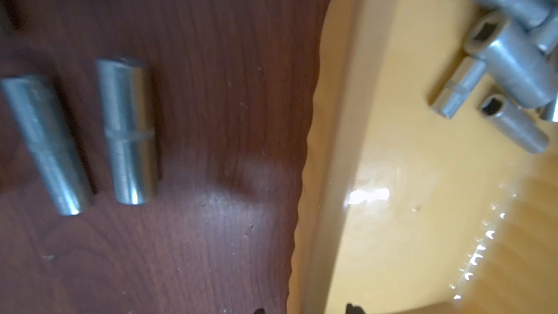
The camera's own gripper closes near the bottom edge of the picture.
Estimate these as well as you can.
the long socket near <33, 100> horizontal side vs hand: left
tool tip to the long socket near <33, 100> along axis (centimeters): 2
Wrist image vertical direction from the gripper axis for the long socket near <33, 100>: up
